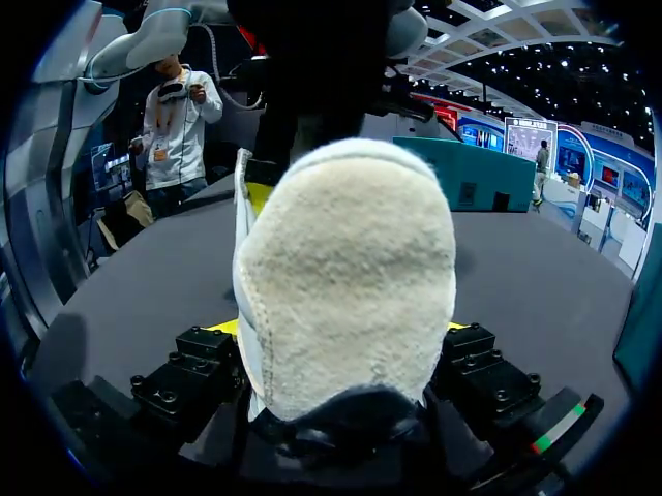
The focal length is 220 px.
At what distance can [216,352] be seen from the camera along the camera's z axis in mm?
61

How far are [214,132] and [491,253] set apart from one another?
2.774 m

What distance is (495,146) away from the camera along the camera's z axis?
158.28 inches

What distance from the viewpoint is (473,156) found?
34.8 centimetres

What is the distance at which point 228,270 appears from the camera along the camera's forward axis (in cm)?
21.0

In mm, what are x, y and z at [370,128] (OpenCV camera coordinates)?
(414, -1302, 2360)

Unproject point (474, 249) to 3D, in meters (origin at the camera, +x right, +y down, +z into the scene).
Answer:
(0.186, 0.016, 0.252)

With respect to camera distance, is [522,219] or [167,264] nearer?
[167,264]

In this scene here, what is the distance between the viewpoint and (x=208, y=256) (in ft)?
0.766

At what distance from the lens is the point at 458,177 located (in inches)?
14.43

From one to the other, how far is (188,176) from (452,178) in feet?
4.212

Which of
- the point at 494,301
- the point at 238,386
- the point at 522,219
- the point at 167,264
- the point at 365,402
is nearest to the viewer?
the point at 365,402

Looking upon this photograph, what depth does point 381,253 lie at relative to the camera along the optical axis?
0.052 meters

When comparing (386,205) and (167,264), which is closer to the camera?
(386,205)

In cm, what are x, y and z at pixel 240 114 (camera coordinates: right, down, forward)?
(-110.6, -143.6, 207.6)

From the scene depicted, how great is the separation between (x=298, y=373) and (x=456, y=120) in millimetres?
5672

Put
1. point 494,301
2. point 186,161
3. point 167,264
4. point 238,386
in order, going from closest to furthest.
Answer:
point 238,386 < point 494,301 < point 167,264 < point 186,161

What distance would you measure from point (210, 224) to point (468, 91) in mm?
5953

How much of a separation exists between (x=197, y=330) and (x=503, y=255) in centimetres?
32.7

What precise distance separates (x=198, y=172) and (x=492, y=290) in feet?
4.583

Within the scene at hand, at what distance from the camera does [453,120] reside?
416.1 centimetres

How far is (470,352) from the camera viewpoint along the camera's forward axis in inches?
2.43

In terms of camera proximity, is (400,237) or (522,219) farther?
(522,219)
